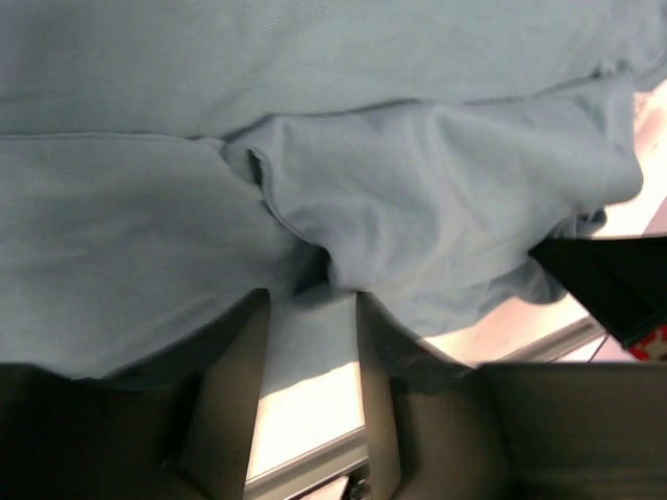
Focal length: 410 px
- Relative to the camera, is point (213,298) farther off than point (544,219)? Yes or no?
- no
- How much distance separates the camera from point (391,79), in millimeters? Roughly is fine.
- Point (391,79) appears at a camera distance of 145 millimetres.
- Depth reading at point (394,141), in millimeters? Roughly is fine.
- The distance between the camera and point (394,141) comes out to 139 millimetres.
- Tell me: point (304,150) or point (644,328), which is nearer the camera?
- Of point (644,328) and point (304,150), the one nearer the lens is point (304,150).
